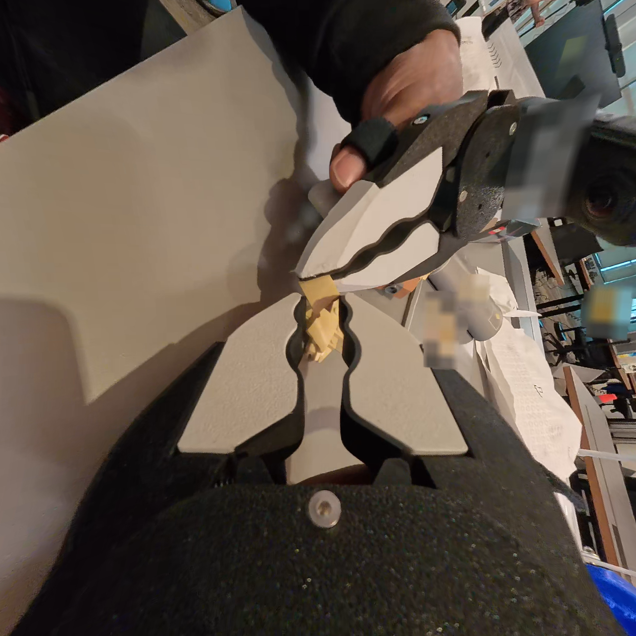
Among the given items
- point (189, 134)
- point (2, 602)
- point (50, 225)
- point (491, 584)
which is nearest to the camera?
point (491, 584)

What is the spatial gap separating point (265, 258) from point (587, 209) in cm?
17.3

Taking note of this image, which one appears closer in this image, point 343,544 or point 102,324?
point 343,544

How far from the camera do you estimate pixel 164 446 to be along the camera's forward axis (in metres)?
0.06

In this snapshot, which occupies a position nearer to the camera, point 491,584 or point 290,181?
point 491,584

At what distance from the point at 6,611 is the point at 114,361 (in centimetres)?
7.6

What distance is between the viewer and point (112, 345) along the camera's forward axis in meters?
0.12

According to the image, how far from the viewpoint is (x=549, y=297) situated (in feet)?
15.87

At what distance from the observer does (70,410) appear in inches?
4.10

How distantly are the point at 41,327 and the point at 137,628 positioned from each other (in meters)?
0.11

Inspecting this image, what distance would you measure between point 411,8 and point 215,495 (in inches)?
10.96

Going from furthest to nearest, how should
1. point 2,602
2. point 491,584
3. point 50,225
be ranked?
point 50,225 → point 2,602 → point 491,584

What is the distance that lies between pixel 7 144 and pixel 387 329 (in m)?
0.17

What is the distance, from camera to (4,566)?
8.6cm

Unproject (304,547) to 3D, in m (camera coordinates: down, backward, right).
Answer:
(0.037, -0.045, -0.002)

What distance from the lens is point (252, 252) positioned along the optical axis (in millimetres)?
174

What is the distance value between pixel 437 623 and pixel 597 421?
7.299 ft

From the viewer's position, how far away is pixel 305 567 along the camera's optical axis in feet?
0.14

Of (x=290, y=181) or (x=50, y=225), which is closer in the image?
(x=50, y=225)

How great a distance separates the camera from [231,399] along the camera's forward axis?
0.246 ft

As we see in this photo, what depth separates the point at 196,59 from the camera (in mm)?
185

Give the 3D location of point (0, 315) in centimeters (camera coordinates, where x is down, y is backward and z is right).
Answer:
(-0.1, -9.9, -11.1)

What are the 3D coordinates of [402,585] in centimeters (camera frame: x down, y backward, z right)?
(4.0, -4.1, 1.3)
